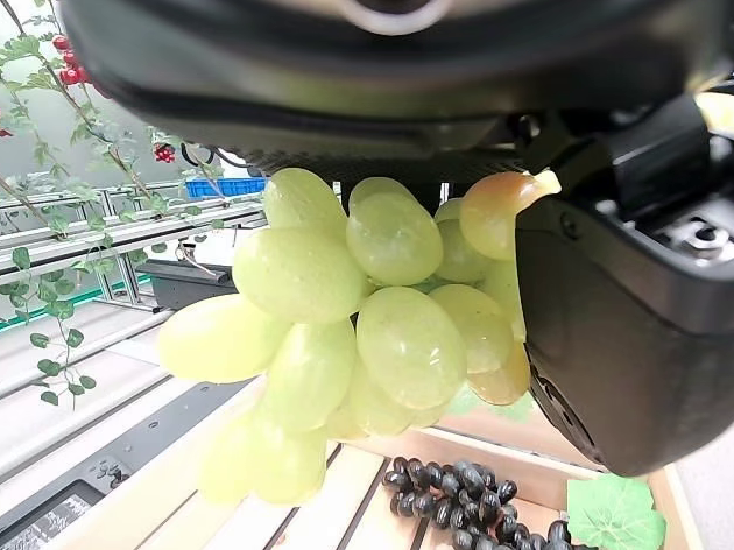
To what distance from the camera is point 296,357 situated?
80 millimetres

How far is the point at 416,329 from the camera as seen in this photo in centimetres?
7.2

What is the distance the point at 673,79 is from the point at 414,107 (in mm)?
33

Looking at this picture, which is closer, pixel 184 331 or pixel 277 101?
pixel 277 101

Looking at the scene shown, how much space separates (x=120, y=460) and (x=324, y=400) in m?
0.542

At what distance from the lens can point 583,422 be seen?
0.072 metres

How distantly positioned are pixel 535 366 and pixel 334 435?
0.055 m

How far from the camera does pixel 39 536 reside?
0.373m

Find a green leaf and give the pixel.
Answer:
(616, 515)

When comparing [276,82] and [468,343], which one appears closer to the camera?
[276,82]

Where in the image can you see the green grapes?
[366,321]

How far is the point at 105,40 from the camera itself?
4.4cm

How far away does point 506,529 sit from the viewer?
31.2 cm

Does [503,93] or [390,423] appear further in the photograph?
[390,423]

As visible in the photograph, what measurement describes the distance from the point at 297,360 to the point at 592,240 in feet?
0.202

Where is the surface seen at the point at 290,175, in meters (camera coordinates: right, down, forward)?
(-0.019, -0.024, 0.088)

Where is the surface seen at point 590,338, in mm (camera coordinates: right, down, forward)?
(39, 11, 59)

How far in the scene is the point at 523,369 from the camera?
87 millimetres

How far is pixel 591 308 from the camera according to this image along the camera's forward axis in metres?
0.057
